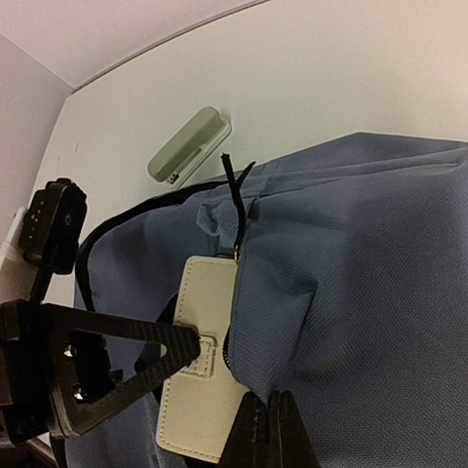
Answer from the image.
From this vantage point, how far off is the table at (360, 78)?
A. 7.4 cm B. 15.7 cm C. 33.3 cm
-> C.
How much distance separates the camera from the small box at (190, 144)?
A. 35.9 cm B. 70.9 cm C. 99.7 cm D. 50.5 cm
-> A.
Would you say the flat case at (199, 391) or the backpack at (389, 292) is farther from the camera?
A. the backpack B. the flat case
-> A.
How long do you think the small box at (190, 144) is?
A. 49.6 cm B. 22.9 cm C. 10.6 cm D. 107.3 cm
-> C.
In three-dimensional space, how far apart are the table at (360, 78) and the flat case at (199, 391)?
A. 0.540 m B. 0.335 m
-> B.
